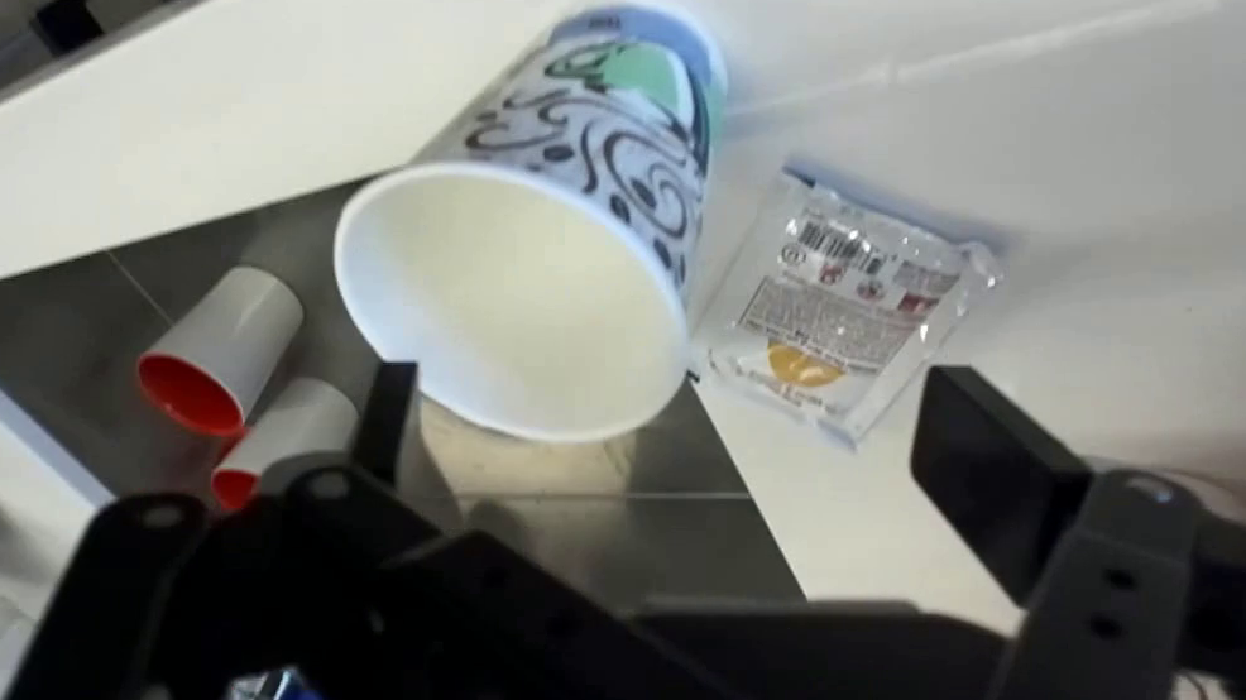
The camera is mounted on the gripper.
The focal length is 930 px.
- Could you check which is nearer to the camera, the sink or the flat packet?
[A] the sink
[B] the flat packet
- [B]
- Would the flat packet go between two walls 1 inch apart?
[A] Yes
[B] No
- [B]
